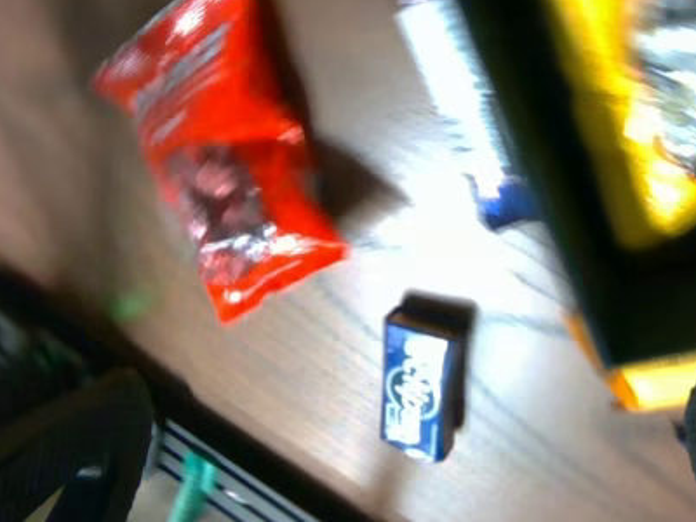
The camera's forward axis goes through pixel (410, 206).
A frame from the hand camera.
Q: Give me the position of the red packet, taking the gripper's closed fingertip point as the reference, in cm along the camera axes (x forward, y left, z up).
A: [18.5, 11.2, 9.9]
